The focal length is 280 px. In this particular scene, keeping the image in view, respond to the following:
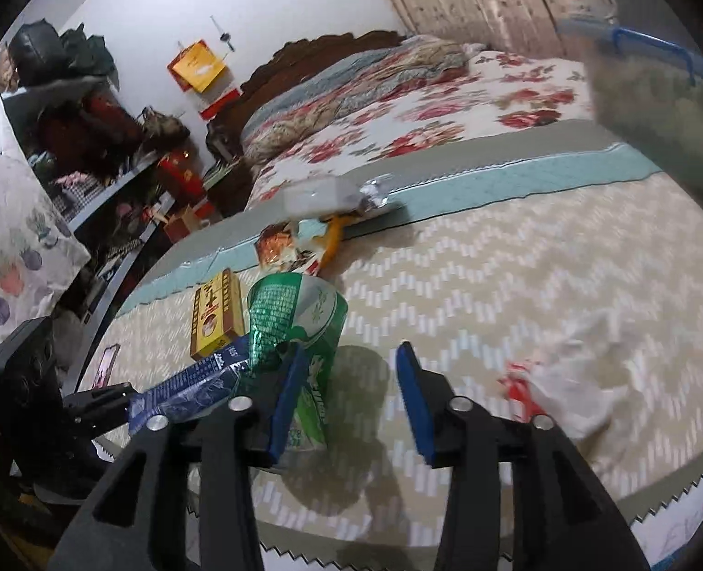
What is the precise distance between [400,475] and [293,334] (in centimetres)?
9.4

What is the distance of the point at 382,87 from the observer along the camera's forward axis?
1.155 meters

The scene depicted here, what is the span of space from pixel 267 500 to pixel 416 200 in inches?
12.20

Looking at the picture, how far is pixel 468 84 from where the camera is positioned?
2.910ft

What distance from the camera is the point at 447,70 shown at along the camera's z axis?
101.9 centimetres

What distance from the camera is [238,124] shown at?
1835 millimetres

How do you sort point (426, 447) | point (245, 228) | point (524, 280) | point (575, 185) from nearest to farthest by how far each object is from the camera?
1. point (426, 447)
2. point (524, 280)
3. point (575, 185)
4. point (245, 228)

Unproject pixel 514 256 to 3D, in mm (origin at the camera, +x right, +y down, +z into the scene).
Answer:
(124, -22, 188)

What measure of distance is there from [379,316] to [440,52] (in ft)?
4.856

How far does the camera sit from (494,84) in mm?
767

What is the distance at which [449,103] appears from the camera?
0.765 meters

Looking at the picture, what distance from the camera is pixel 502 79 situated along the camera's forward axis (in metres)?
0.779

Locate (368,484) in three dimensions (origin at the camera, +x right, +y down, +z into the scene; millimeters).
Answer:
(9, 108, 127)

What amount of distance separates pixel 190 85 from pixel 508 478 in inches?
102.14

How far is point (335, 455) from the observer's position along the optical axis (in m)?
0.146

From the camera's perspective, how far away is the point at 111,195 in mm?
1136

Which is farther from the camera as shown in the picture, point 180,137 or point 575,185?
point 180,137

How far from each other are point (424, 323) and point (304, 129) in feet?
4.291

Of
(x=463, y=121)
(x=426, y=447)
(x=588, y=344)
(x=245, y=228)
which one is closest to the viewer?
(x=426, y=447)

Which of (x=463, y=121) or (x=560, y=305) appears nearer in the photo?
(x=560, y=305)

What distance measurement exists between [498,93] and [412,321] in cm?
90.6

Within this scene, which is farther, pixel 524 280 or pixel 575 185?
pixel 575 185

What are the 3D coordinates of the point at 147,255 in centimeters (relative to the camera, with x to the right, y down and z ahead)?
(-122.8, -17.8, 138.2)
